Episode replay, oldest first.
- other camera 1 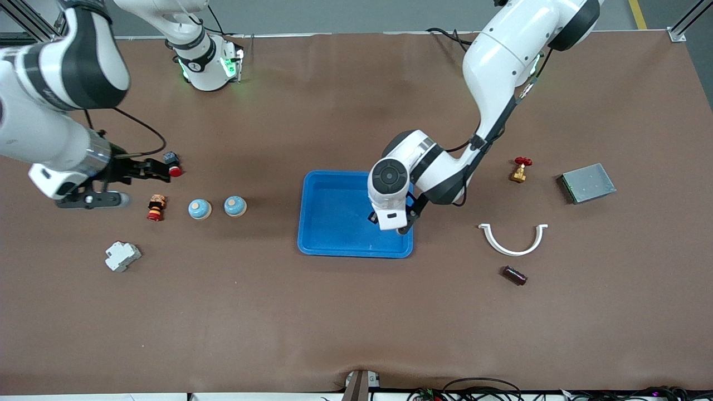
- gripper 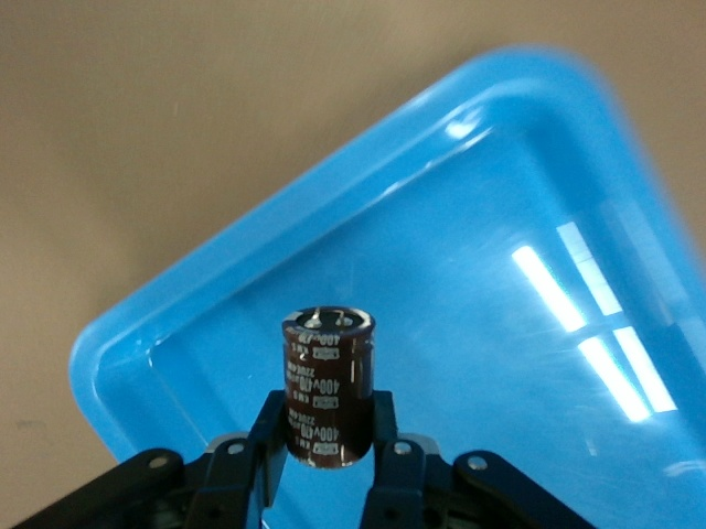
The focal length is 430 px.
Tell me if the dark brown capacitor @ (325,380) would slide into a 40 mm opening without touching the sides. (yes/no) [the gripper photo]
Yes.

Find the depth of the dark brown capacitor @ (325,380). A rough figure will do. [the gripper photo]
About 124 mm.

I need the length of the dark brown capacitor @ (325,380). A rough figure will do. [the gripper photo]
About 50 mm.

